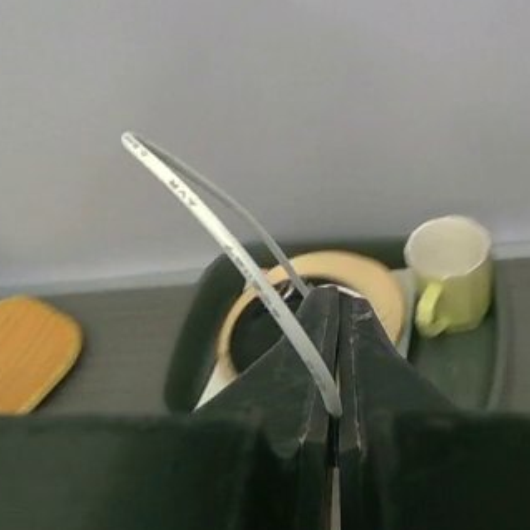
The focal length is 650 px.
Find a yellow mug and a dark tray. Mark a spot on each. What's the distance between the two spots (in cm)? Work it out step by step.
Yellow mug: pixel (449, 250), depth: about 66.2 cm
Dark tray: pixel (464, 366), depth: about 67.4 cm
Difference in the image plane: about 12.2 cm
Depth difference = 67.4 - 66.2 = 1.2 cm
Distance = sqrt(difference in the image plane^2 + depth difference^2) = sqrt(12.2^2 + 1.2^2) = 12.3 cm
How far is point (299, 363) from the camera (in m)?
0.100
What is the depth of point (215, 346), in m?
0.750
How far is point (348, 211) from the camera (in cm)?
78.7
